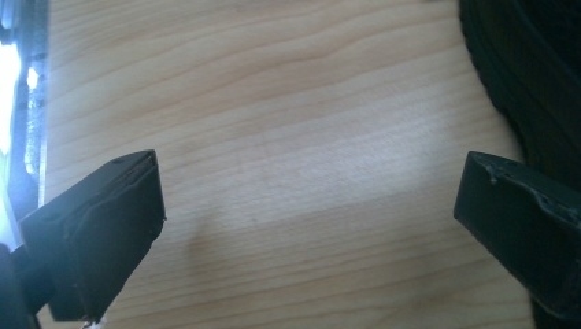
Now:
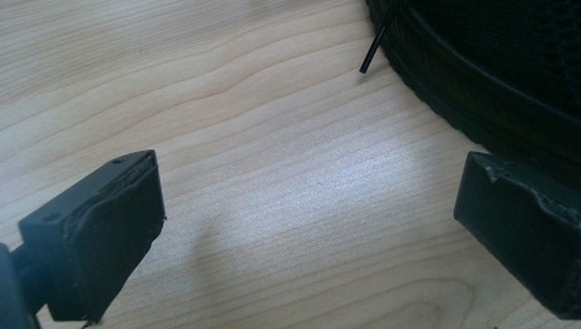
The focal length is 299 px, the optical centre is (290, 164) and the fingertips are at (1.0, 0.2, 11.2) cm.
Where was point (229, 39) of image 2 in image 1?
[327, 4]
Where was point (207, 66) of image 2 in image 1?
[306, 29]
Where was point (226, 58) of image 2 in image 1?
[326, 22]
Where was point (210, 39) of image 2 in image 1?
[307, 2]
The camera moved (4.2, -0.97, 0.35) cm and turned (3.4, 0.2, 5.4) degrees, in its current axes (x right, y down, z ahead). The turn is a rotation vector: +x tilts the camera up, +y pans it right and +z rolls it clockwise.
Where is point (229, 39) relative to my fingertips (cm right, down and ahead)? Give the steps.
Match in image 1: (327, 4)
Lens distortion: small
Corrected for the turn = (327, 4) rotated by (-3.4, -0.2, -5.4) degrees = (311, 24)
Parallax in x = 311 - 229 = 82 px
Pixels from centre = 311 - 290 = 21 px
Depth = (focal length * move right - pixels from centre * move ahead) / parallax = (299 * 4.2 - 21 * 0.35) / 82 = (1255.8 - 7.35) / 82 = 1248.45 / 82 = 15.2 cm
Right of the camera = (x - centre x) * depth / focal length = (229 - 290) * 15.2 / 299 = -3.1 cm
Down from the camera = (y - centre y) * depth / focal length = (39 - 164) * 15.2 / 299 = -6.4 cm
Offset = (right, down, depth) - fingertips = (-3.1, -6.4, 15.2) - (1.0, 0.2, 11.2) = (-4.1, -6.6, 4.0) cm
Would the fingertips close on that exact spot? no
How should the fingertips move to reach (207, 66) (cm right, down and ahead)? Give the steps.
Match in image 1: (306, 29)
Lens distortion: small
Corrected for the turn = (306, 29) rotated by (-3.4, -0.2, -5.4) degrees = (293, 49)
Parallax in x = 293 - 207 = 86 px
Pixels from centre = 293 - 290 = 3 px
Depth = (focal length * move right - pixels from centre * move ahead) / parallax = (299 * 4.2 - 3 * 0.35) / 86 = (1255.8 - 1.05) / 86 = 1254.75 / 86 = 14.6 cm
Right of the camera = (x - centre x) * depth / focal length = (207 - 290) * 14.6 / 299 = -4.1 cm
Down from the camera = (y - centre y) * depth / focal length = (66 - 164) * 14.6 / 299 = -4.8 cm
Offset = (right, down, depth) - fingertips = (-4.1, -4.8, 14.6) - (1.0, 0.2, 11.2) = (-5.1, -5.0, 3.4) cm
Would the fingertips close on that exact spot? no
